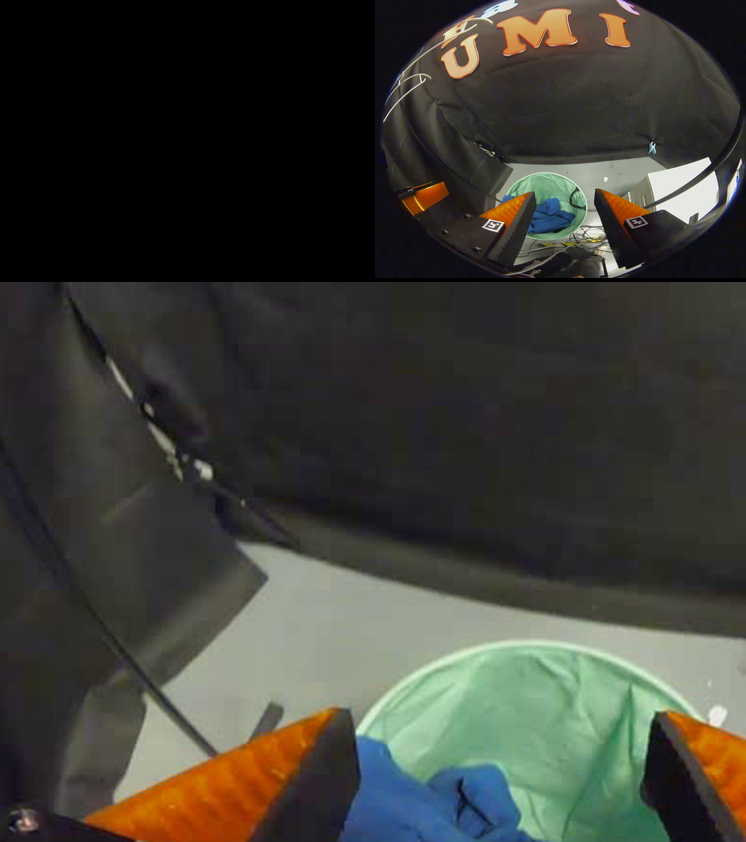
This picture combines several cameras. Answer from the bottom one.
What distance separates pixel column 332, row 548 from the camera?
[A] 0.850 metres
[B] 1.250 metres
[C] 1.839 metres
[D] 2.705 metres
[B]
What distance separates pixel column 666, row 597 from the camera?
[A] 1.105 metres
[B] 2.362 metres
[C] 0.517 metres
[A]
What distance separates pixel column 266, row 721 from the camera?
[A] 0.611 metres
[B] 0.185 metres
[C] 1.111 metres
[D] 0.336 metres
[C]
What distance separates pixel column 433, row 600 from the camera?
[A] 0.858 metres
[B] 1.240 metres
[B]
